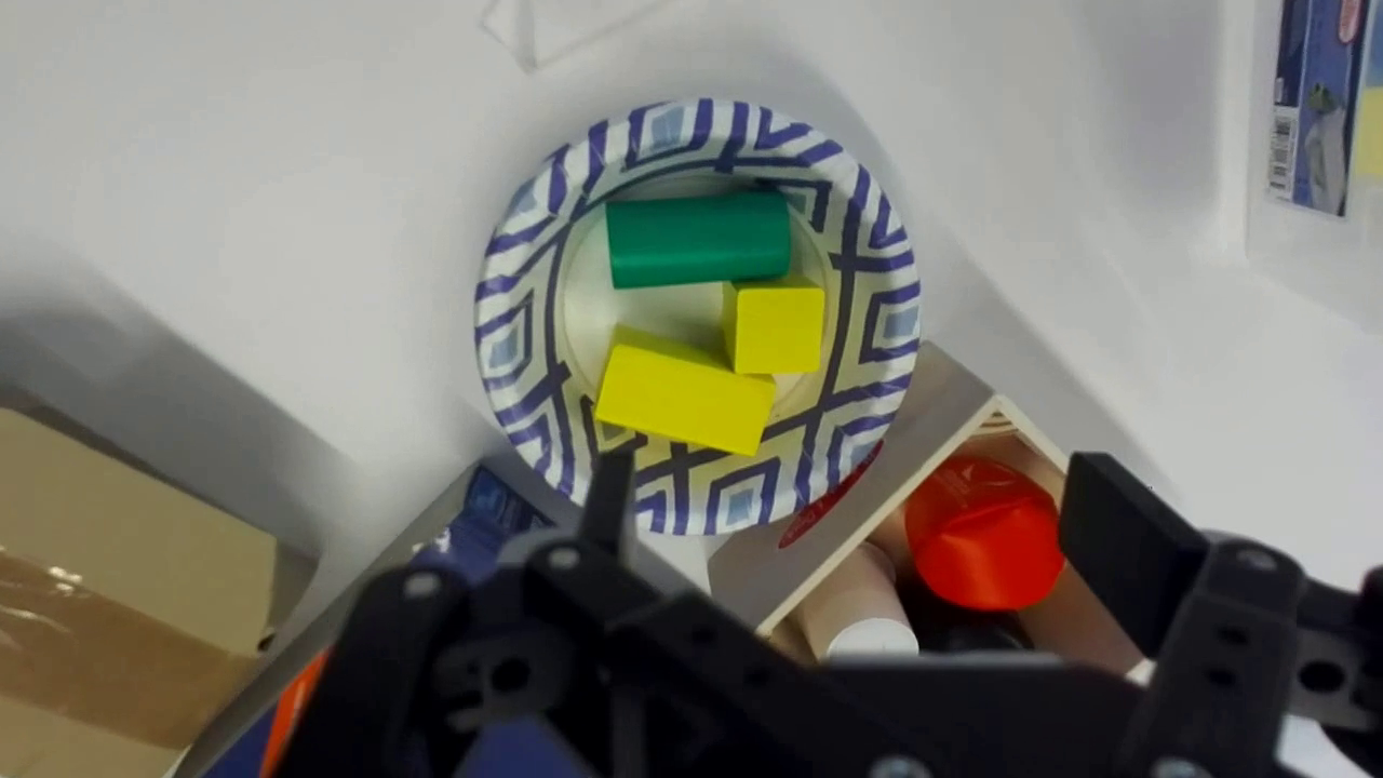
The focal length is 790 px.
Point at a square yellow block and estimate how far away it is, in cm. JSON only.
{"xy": [778, 329], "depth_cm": 27.6}
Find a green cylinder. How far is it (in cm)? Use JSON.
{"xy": [699, 240], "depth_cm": 26.2}
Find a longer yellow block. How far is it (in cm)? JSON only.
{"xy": [686, 397], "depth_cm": 28.4}
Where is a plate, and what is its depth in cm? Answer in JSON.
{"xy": [509, 335], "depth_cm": 24.8}
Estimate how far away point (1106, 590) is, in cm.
14.2
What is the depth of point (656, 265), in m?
0.264
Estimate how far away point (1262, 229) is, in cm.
31.7
